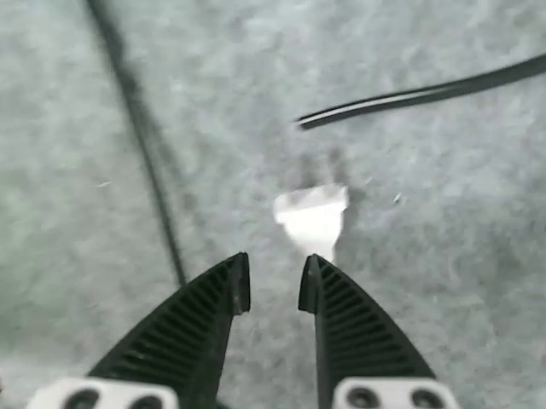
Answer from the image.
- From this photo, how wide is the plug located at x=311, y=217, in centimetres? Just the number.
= 2.7
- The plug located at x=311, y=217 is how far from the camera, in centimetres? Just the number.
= 14.5
